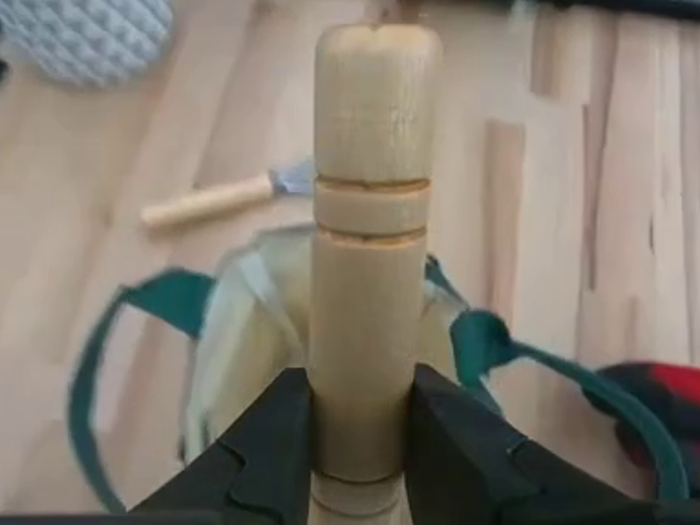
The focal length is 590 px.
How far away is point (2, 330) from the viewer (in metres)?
0.364

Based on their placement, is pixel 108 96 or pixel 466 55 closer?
pixel 108 96

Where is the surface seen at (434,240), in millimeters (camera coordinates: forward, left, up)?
(414, -56, 14)

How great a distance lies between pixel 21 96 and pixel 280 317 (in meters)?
0.310

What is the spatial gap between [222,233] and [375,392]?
328mm

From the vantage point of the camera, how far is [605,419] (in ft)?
1.207

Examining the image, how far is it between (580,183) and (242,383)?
0.965 feet

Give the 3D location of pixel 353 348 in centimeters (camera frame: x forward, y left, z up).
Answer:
(9.0, 0.0, -1.3)

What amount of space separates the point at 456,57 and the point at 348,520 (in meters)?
0.446

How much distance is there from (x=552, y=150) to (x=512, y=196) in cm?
5.2

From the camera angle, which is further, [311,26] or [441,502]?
[311,26]

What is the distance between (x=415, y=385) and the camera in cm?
9.6

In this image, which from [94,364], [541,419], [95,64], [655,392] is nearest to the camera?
[94,364]

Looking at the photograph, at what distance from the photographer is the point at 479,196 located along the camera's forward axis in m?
0.431

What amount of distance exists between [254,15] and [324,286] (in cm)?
45.9

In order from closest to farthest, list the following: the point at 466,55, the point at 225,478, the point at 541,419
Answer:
1. the point at 225,478
2. the point at 541,419
3. the point at 466,55

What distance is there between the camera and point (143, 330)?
370 mm

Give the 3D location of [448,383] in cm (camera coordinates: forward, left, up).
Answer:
(9.7, -1.6, -2.0)

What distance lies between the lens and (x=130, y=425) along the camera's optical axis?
1.130 ft

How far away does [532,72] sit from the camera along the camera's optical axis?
0.483 m

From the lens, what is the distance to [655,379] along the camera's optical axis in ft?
1.034

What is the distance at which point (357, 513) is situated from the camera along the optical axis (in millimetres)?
97

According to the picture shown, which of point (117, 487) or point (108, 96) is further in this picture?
point (108, 96)
